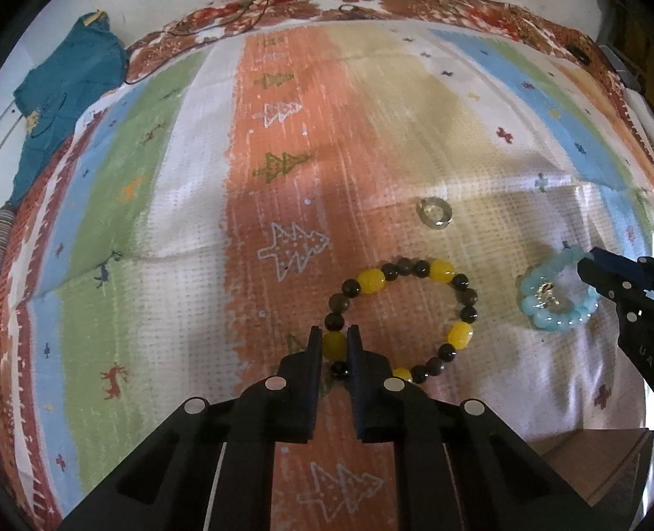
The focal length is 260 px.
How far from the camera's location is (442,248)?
0.444 ft

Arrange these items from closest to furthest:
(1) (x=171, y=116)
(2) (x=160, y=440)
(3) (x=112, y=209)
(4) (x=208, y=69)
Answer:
(2) (x=160, y=440) → (3) (x=112, y=209) → (1) (x=171, y=116) → (4) (x=208, y=69)

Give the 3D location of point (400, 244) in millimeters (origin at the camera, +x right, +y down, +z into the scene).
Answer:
(40, -12, 139)

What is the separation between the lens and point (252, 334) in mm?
126

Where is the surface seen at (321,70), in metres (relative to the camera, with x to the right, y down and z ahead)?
(-0.007, -0.201, 0.215)

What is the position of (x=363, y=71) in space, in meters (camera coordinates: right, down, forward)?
(0.035, -0.198, 0.211)

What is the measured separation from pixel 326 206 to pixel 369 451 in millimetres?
133

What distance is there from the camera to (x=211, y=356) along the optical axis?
0.120 metres

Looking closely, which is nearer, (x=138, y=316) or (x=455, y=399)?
(x=455, y=399)

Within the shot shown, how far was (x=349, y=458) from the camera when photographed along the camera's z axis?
0.097 m

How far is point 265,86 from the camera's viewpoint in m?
0.208

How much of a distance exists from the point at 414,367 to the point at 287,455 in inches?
2.94

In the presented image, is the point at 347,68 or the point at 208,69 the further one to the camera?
the point at 208,69

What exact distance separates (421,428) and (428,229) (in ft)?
0.366

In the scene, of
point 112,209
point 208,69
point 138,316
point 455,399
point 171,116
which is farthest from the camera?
point 208,69

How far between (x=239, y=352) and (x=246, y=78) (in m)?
0.268

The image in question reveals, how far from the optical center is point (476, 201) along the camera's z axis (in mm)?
143

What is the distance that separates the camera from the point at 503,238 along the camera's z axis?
13.3 centimetres

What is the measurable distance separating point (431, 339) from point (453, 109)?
0.191m

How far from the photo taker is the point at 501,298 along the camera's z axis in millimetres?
121

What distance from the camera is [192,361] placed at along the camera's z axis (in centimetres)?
11.9

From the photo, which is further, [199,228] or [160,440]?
[199,228]

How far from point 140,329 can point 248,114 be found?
0.187m
